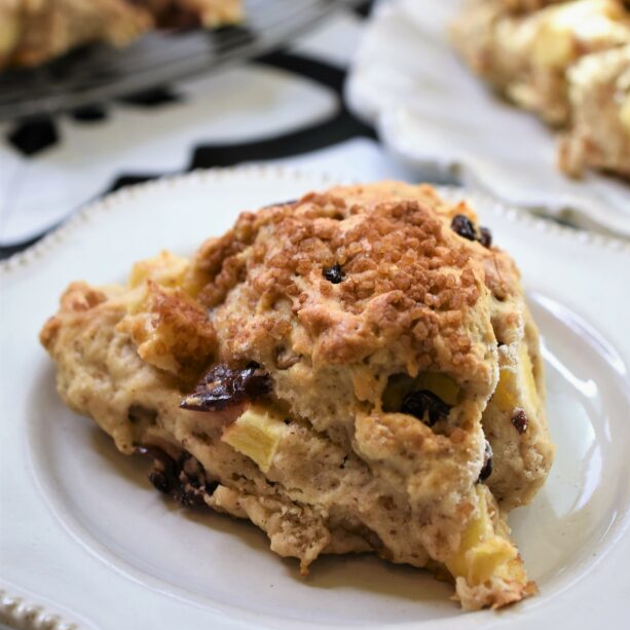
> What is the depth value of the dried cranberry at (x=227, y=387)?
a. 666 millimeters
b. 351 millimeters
b
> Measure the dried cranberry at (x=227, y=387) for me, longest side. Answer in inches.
0.7 inches.
